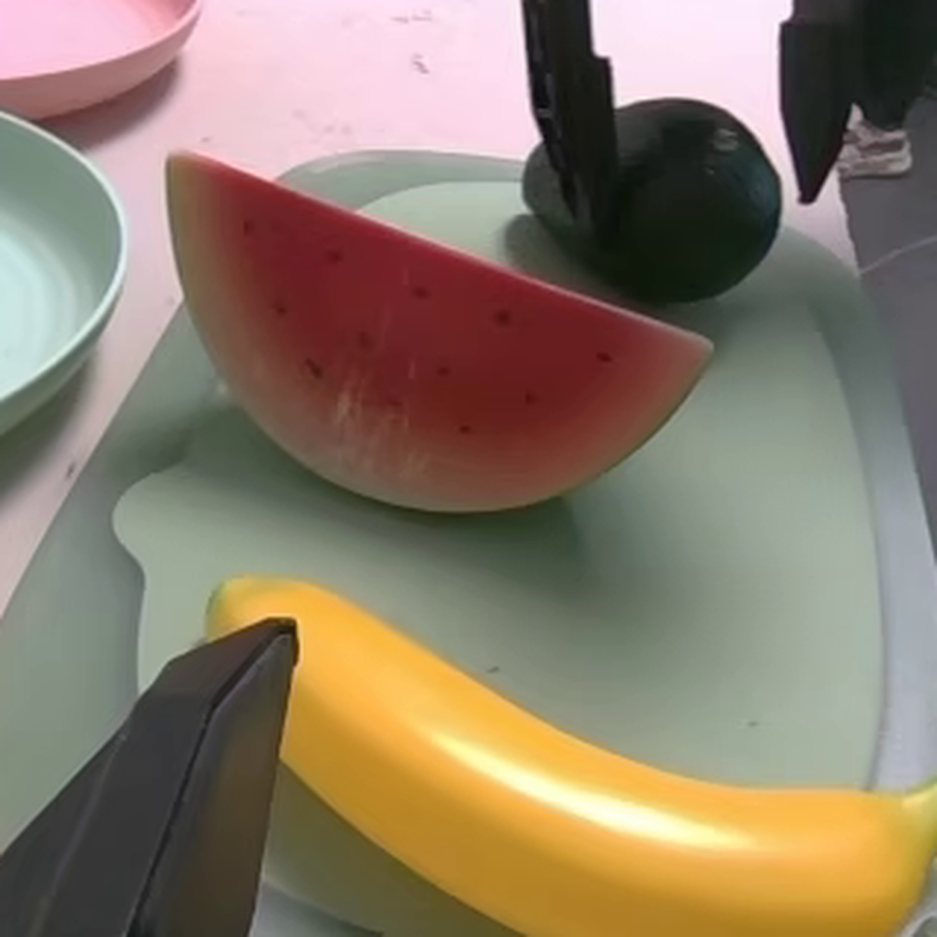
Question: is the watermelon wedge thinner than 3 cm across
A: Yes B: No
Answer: B: No

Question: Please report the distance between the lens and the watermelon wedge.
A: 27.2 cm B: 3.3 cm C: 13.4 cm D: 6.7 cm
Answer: A: 27.2 cm

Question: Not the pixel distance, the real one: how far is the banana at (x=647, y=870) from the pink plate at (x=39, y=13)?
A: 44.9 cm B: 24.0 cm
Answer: A: 44.9 cm

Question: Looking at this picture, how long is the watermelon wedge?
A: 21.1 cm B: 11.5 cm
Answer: B: 11.5 cm

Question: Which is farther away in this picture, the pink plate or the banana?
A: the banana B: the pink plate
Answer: B: the pink plate

